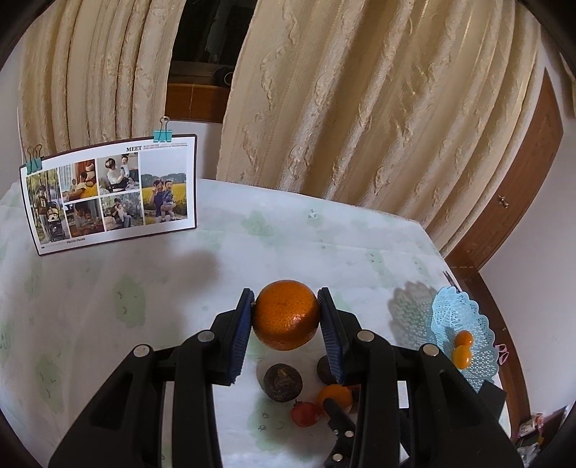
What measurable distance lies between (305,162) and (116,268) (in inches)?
25.74

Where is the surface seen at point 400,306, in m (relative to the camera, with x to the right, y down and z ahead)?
(0.206, 0.124, 0.349)

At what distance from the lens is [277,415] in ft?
0.606

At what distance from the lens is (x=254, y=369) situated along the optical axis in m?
0.220

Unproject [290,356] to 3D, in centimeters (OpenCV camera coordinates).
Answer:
(0.6, 14.5, 24.3)

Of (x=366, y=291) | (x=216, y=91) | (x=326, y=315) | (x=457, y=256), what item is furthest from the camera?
(x=457, y=256)

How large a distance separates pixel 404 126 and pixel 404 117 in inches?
1.18

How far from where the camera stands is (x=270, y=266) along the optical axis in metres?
0.338

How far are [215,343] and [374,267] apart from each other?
387 mm

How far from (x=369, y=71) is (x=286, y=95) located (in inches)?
9.37

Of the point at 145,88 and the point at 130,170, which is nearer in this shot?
the point at 130,170

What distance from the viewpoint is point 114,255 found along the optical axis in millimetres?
261

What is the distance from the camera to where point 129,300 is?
225mm

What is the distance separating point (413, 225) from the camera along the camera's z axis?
59.1cm

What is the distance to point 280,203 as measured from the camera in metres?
0.447

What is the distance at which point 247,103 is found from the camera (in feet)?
1.714

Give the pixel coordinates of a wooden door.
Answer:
(518,186)

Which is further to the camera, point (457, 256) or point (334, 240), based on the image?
point (457, 256)
